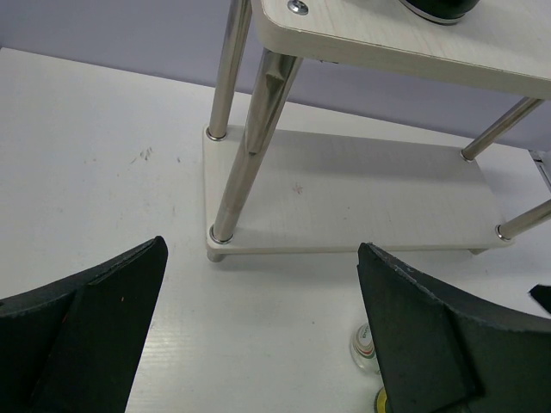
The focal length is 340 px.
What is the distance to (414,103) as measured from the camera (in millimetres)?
674

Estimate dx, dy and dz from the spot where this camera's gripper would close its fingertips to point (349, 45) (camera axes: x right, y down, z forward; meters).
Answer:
(0.047, -0.106, 0.031)

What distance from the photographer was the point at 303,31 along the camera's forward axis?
0.562ft

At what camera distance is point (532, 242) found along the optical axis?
2.131 ft

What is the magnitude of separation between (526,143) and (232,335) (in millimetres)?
832

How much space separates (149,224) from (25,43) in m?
0.373

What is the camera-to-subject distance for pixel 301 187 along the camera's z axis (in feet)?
1.571

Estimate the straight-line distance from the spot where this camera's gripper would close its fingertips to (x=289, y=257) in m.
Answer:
0.348

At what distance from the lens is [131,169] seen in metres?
0.491

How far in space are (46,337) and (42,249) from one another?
406 mm

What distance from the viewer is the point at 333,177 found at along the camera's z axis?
50.5cm

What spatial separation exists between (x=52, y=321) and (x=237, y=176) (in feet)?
0.755

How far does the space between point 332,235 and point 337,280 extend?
8.2cm

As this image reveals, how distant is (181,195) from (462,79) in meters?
0.385

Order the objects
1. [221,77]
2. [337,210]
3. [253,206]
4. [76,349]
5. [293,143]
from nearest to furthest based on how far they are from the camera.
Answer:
[76,349] → [221,77] → [253,206] → [337,210] → [293,143]

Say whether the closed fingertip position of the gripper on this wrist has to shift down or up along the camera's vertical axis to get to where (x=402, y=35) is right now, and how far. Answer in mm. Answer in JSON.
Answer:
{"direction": "up", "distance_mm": 119}

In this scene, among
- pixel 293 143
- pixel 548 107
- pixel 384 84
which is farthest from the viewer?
pixel 548 107

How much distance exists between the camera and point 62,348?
0.078m

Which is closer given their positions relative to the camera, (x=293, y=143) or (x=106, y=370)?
(x=106, y=370)

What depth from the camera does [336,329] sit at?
0.459 metres

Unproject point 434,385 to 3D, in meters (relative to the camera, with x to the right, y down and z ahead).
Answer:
(0.038, 0.041, 0.078)

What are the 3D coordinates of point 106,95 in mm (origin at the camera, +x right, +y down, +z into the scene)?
(-273, -183, 543)

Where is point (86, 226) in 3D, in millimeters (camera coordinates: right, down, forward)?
(-243, 23, 433)

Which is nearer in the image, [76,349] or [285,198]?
[76,349]

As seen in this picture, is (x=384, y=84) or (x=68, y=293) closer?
(x=68, y=293)

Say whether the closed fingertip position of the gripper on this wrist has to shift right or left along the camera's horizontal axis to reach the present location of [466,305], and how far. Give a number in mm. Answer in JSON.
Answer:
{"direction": "right", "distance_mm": 51}

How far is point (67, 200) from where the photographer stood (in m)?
0.443
